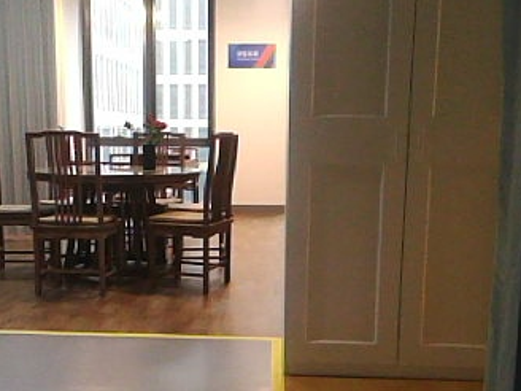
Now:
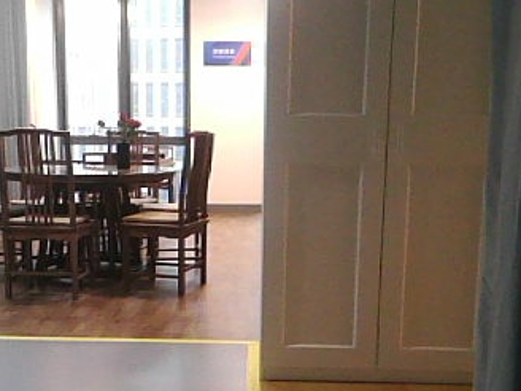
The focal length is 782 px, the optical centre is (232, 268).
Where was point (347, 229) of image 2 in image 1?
[368, 228]
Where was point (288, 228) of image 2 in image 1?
[310, 226]
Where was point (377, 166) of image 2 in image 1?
[398, 166]
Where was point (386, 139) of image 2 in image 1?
[407, 139]
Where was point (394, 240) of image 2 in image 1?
[415, 239]
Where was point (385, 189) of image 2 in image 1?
[406, 189]
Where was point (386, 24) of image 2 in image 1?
[408, 27]
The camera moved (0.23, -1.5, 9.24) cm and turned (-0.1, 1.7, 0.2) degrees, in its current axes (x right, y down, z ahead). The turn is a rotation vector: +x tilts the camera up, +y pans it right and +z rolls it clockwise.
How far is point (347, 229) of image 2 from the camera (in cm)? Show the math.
In image 1: (368, 228)
Lens distortion: small
Without the rotation = (368, 228) rotated by (0.1, -1.7, -0.2) degrees = (344, 226)
Parallax in x = 344 - 347 = -3 px, too small to triangulate
Depth by eye ≈ 339.6 cm
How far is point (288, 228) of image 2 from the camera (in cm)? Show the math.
In image 1: (310, 226)
Lens distortion: small
Without the rotation = (310, 226) rotated by (0.1, -1.7, -0.2) degrees = (286, 225)
Parallax in y = 225 - 228 = -3 px, too small to triangulate
Depth by eye ≈ 341.8 cm
